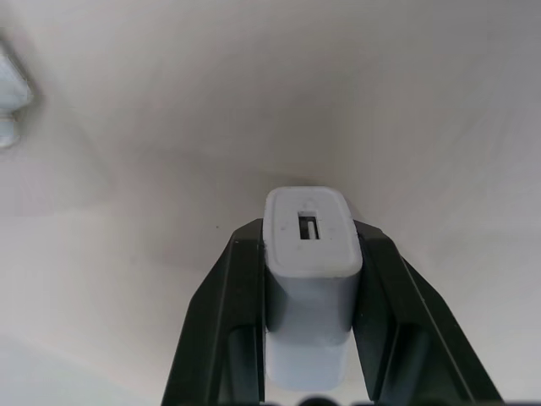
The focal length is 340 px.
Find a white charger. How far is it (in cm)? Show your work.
Position in the image: (310, 278)
Endpoints: (274, 290), (357, 287)
Size in pixels = sqrt((357 - 274)^2 + (290 - 287)^2) = 83 px
Actual size: about 1.8 cm
Depth = focal length * actual size / size in pixels = 340 * 1.8 / 83 = 7.4 cm
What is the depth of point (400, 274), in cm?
6.8
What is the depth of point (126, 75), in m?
0.094
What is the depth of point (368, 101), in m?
0.087
